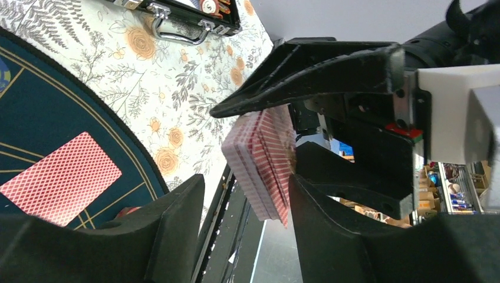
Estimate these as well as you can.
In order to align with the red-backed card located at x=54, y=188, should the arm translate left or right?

That's left.

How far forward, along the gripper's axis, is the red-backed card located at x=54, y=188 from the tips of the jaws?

That'd be 4.2 centimetres.

